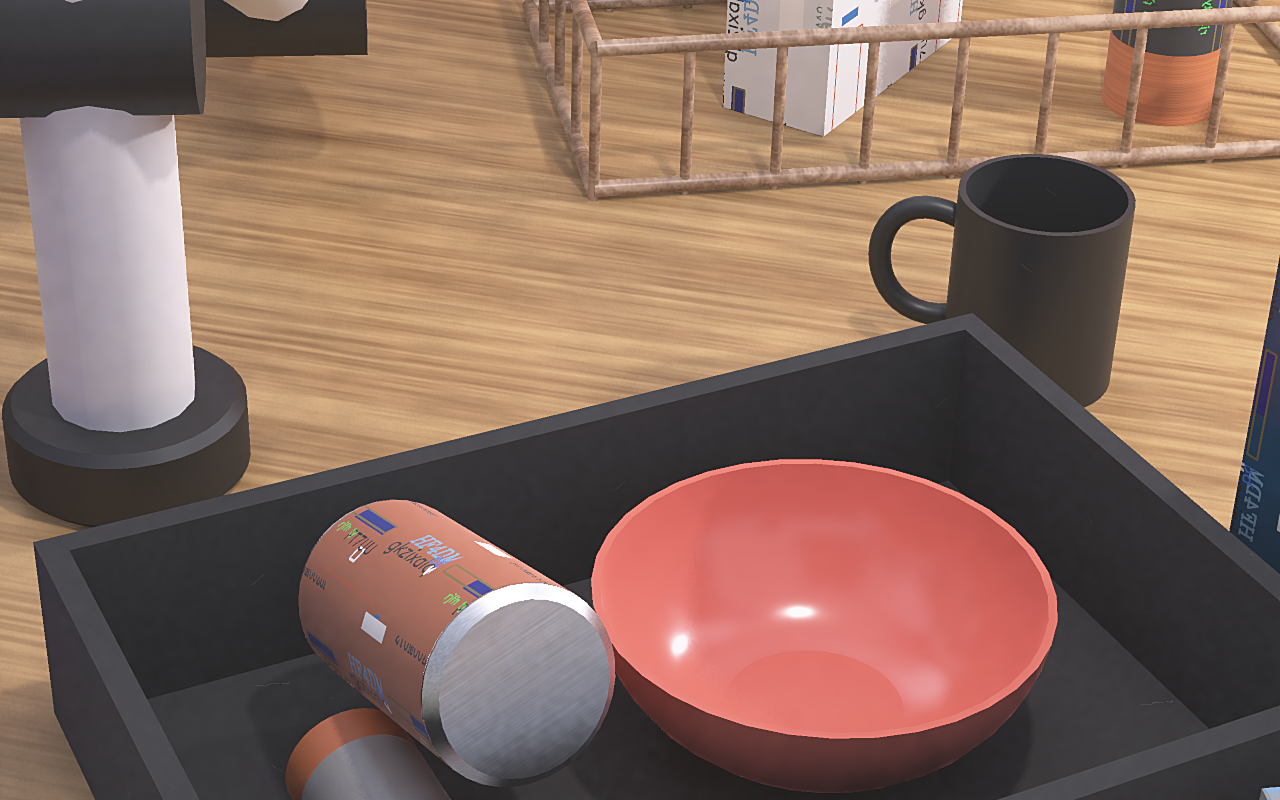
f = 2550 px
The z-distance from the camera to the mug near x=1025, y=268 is 106 centimetres.
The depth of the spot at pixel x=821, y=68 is 130 centimetres.
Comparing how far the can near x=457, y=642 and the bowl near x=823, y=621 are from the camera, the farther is the bowl.
